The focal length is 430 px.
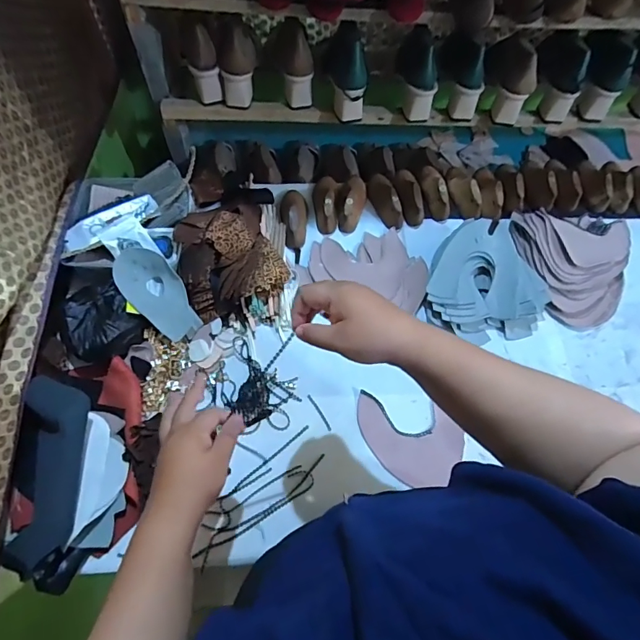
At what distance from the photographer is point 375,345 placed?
0.394m

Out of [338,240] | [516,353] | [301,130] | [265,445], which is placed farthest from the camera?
[301,130]

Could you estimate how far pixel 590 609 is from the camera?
188 millimetres

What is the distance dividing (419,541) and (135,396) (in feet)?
1.683

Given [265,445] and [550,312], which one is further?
[550,312]

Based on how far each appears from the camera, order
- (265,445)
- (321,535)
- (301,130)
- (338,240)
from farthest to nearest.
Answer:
1. (301,130)
2. (338,240)
3. (265,445)
4. (321,535)

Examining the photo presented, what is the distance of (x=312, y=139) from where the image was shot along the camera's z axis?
45.86 inches

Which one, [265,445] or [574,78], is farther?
[574,78]

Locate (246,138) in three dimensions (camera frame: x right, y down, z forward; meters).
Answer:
(-0.196, -0.479, 1.134)

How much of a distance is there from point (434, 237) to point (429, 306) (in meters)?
0.167

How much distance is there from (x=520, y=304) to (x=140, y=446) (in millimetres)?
652

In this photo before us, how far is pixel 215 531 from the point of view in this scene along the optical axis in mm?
590

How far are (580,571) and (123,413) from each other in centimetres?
61.2

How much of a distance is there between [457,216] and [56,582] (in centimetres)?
88.8

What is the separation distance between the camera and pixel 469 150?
116.0 centimetres

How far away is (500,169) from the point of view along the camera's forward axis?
0.922 m

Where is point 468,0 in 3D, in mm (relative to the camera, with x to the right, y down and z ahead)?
(234, -503, 675)

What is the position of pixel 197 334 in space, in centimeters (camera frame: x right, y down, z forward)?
(-20.5, 2.4, 71.4)

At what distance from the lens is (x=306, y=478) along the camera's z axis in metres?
0.629

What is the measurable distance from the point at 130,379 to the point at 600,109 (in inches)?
39.18

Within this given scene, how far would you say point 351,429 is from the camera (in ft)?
2.190

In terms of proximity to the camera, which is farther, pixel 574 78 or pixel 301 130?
pixel 301 130

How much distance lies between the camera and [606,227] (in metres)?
0.817
